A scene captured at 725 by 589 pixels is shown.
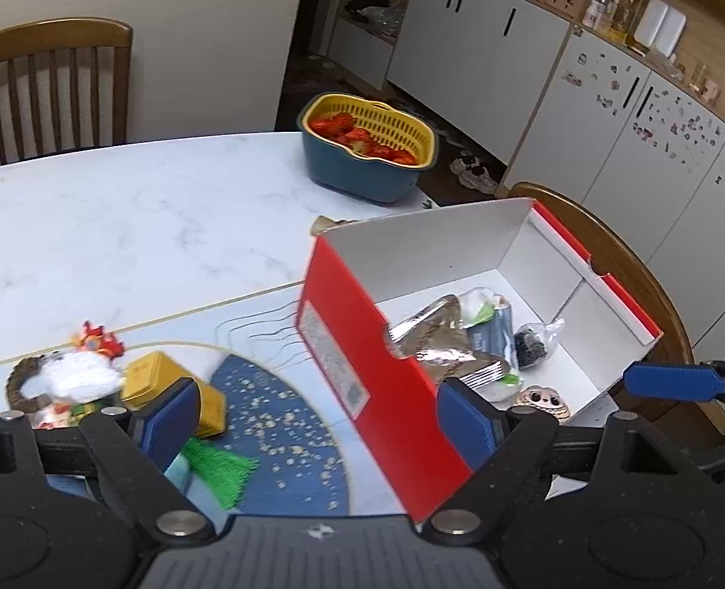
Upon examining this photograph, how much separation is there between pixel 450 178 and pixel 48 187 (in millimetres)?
2109

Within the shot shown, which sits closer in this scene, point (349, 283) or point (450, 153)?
point (349, 283)

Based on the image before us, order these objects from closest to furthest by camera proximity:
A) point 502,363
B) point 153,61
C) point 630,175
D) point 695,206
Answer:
point 502,363
point 153,61
point 695,206
point 630,175

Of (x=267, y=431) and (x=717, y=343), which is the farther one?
(x=717, y=343)

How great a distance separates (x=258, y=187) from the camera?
55.7 cm

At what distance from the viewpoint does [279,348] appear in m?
0.406

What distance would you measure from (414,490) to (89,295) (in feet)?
1.067

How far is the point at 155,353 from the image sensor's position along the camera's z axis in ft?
0.932

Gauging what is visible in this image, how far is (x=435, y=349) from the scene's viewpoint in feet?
1.254

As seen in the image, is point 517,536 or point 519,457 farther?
point 519,457

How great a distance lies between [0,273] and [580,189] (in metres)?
2.112

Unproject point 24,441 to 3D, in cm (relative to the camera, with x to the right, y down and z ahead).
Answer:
(-6.7, 3.1, 7.3)

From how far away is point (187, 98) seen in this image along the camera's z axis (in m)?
1.222

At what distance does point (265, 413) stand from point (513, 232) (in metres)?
0.346

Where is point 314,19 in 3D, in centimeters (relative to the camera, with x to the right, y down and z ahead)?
(-30.2, -193.4, 287.5)

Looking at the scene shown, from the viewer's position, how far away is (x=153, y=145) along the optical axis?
1.847 feet

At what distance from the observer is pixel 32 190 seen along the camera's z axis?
441 mm

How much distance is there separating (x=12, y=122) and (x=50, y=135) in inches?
4.95

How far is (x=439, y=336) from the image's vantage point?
393 millimetres

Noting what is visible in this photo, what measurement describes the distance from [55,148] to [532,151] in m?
1.965

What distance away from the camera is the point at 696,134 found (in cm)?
141.6

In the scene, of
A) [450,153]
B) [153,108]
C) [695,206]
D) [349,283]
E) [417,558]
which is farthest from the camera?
[450,153]

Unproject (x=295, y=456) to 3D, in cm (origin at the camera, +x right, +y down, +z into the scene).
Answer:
(-4.9, 12.4, 33.9)
